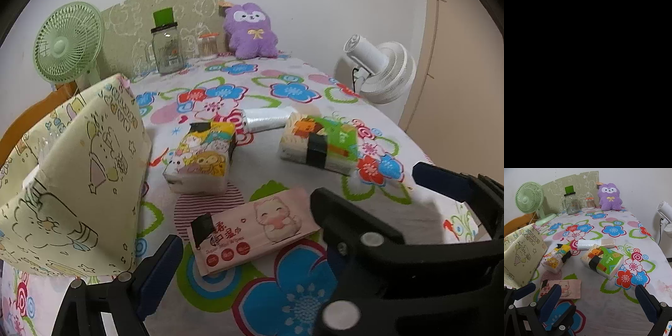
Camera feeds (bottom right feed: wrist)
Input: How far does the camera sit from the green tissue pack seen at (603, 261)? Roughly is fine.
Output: The depth is 0.16 m.
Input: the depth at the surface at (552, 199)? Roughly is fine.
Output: Maybe 0.57 m.
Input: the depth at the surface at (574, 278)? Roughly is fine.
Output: 0.17 m.
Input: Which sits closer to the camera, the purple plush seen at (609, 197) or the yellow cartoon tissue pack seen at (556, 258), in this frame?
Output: The yellow cartoon tissue pack sits closer.
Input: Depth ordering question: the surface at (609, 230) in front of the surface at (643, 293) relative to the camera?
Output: no
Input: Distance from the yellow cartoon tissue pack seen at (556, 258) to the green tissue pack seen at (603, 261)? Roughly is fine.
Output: Roughly 0.10 m in a straight line.
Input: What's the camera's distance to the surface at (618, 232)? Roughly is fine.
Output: It's about 0.27 m away.
